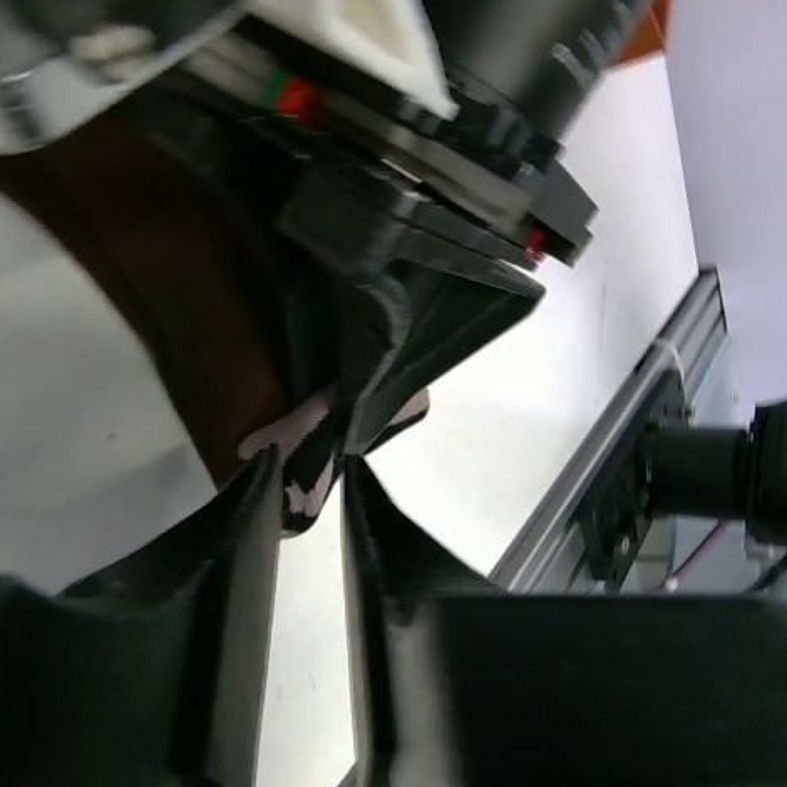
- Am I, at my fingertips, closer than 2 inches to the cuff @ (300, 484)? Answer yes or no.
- Yes.
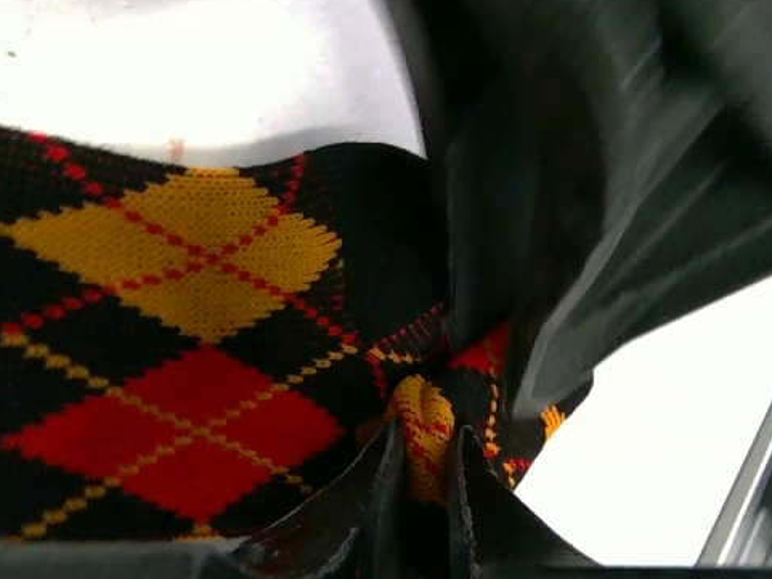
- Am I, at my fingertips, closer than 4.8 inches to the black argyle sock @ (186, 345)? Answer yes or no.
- Yes.
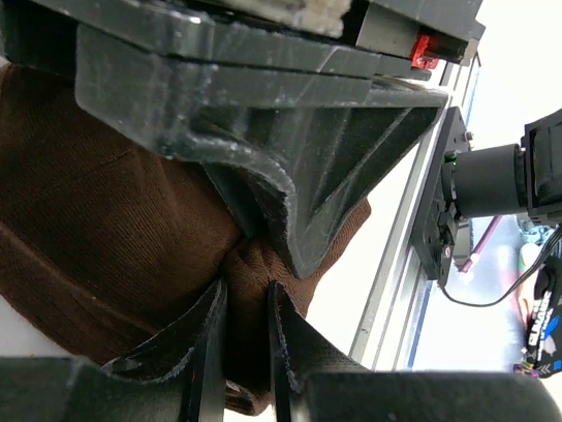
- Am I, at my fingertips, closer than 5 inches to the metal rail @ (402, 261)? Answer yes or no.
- No.
